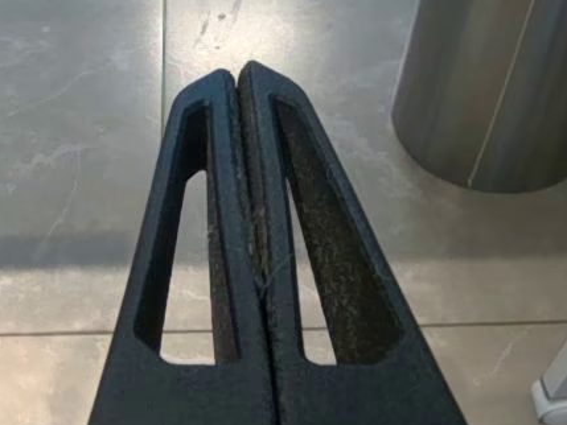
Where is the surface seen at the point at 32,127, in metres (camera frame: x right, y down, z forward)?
(-0.294, -0.097, 0.952)

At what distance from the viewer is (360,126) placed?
976 millimetres

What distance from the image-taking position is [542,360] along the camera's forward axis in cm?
82.5

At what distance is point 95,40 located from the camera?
1.035 metres

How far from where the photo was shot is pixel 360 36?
1.056 meters

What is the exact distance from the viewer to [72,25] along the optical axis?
1.046m

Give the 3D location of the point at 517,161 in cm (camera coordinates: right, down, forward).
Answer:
(23.4, -5.3, 90.1)

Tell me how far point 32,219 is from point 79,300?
0.116m

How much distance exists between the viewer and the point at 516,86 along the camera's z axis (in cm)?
82.1

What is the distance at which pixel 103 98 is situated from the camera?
98.1cm

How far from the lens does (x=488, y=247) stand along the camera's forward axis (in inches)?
35.23

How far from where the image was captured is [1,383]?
778mm

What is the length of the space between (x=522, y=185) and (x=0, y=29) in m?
0.654

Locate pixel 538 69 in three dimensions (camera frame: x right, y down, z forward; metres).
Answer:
(0.230, -0.132, 0.803)

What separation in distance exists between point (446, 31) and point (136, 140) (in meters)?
0.355
